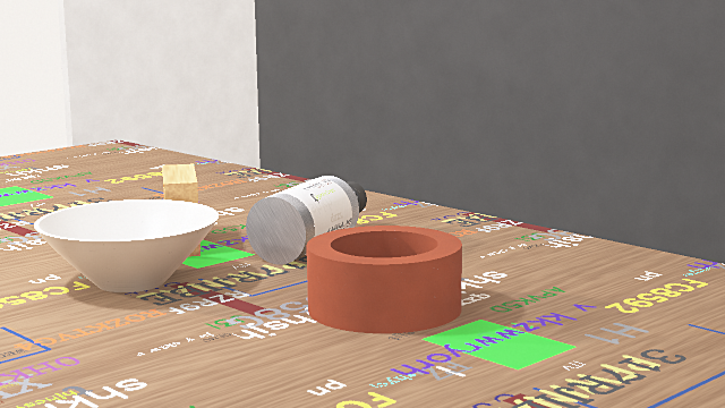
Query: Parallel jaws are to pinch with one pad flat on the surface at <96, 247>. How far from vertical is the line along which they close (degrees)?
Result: 57
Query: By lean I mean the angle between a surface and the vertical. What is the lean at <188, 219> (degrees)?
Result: 38
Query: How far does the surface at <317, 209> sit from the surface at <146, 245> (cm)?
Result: 17.1
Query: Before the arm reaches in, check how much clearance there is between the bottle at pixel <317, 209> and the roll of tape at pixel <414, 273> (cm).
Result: 7.2
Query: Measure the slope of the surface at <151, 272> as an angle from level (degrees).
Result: 47
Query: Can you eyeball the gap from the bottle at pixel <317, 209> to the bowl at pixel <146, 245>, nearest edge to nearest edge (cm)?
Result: 3.7
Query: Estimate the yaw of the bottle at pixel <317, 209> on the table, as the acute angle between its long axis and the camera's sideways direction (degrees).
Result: 63
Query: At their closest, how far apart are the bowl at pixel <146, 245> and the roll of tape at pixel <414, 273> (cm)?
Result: 8.5
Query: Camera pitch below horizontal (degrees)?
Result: 13
